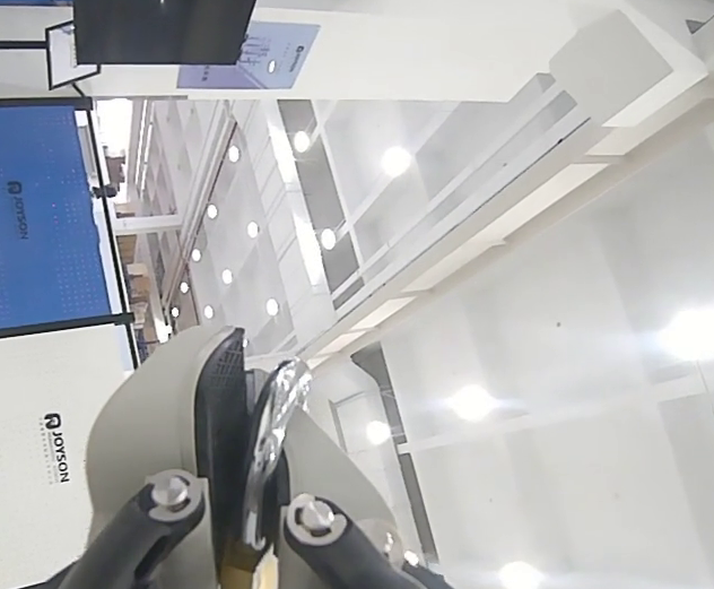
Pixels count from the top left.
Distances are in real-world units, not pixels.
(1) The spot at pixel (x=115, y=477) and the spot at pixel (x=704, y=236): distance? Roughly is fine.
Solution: 5.1 m
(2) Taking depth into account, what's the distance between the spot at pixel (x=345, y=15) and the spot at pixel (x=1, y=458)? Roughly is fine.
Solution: 3.2 m
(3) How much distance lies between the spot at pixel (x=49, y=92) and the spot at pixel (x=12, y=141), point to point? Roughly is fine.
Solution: 0.4 m
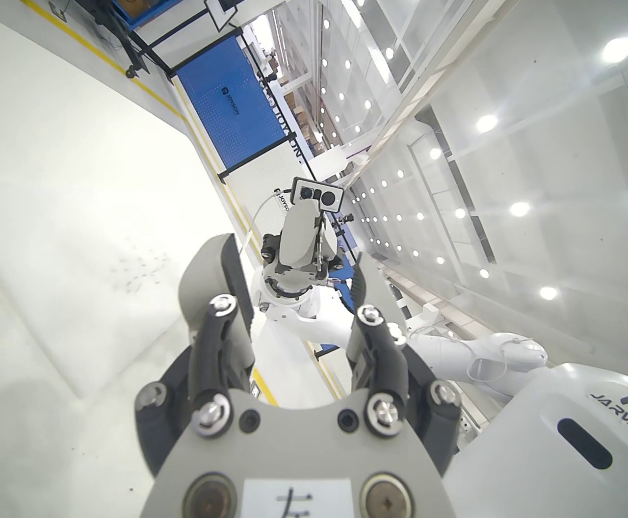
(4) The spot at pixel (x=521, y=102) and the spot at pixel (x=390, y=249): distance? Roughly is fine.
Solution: 4.6 m
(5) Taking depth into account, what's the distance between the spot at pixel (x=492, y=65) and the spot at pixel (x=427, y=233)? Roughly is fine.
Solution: 3.7 m
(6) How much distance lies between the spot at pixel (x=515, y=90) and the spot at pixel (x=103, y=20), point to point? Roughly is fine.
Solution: 4.5 m
